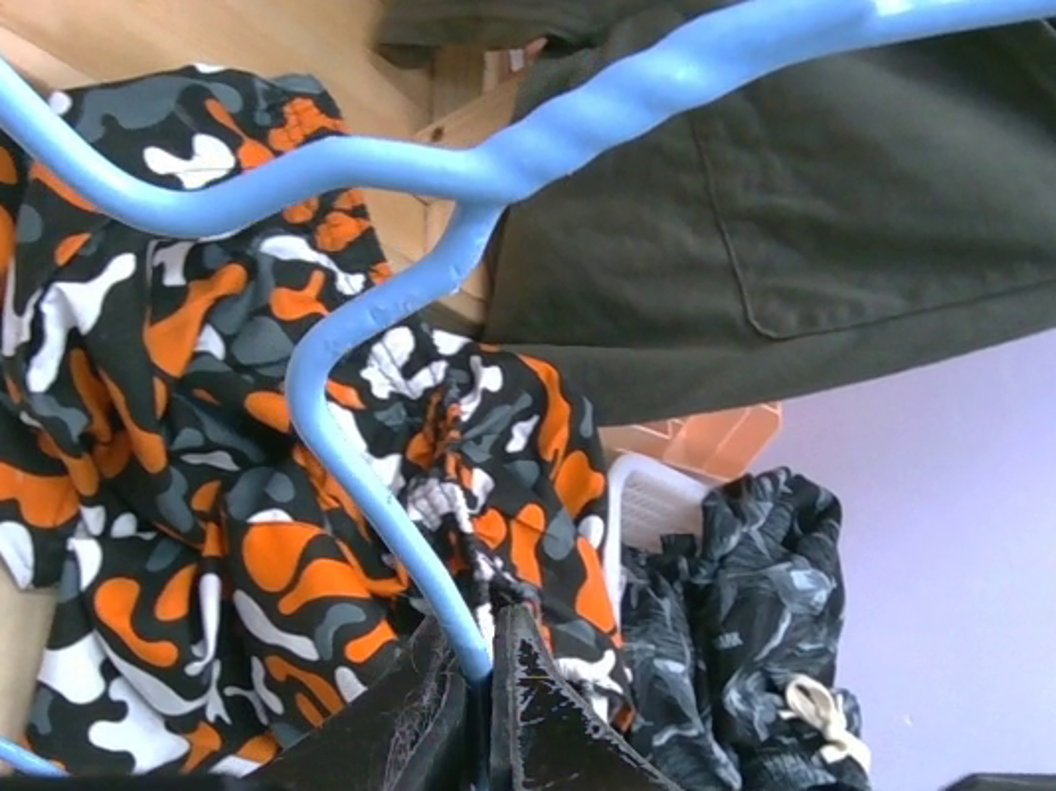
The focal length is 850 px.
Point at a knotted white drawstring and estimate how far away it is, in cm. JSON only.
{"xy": [811, 703], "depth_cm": 60.9}
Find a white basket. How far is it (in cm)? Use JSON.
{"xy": [655, 495], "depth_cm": 57.9}
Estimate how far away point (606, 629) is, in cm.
38.7
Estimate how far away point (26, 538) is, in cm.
31.7
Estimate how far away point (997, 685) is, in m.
0.685
